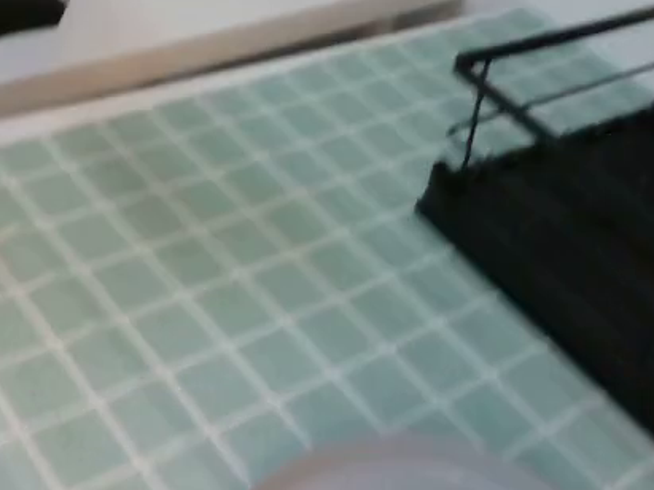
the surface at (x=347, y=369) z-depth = 544 mm
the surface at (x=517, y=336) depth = 573 mm
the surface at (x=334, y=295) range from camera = 586 mm
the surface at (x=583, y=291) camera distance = 582 mm
